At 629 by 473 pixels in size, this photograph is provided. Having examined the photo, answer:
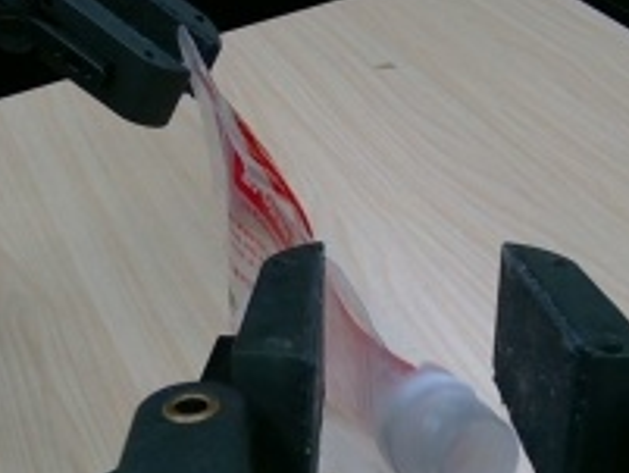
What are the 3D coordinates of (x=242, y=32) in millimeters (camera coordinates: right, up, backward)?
(-59, 168, -570)

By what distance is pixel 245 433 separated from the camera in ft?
0.217

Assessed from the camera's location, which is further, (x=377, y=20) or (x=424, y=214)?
(x=377, y=20)

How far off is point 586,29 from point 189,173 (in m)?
0.364

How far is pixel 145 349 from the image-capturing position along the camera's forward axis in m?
0.359

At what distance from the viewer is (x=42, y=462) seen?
31.7 cm

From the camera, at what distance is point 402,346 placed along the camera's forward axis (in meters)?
0.358

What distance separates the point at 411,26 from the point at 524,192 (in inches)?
8.32

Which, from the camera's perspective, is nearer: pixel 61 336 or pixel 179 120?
pixel 61 336

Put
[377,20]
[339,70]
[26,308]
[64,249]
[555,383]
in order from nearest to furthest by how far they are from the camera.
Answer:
[555,383], [26,308], [64,249], [339,70], [377,20]

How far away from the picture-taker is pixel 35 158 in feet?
1.524

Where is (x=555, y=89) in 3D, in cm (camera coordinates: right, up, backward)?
(18.5, 11.3, -51.4)

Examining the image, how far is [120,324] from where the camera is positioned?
0.371 meters

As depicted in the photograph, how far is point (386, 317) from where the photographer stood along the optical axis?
37.0cm

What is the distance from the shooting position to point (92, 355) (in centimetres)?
35.7

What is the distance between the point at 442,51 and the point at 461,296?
0.250 m

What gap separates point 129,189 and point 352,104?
17.1 centimetres

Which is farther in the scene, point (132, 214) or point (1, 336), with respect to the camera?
point (132, 214)

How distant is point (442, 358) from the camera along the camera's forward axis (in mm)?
352

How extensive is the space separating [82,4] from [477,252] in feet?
0.904

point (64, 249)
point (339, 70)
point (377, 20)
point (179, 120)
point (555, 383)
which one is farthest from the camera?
point (377, 20)

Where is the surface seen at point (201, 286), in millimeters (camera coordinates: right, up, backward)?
(-63, -28, -388)

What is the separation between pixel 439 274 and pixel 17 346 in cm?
23.2
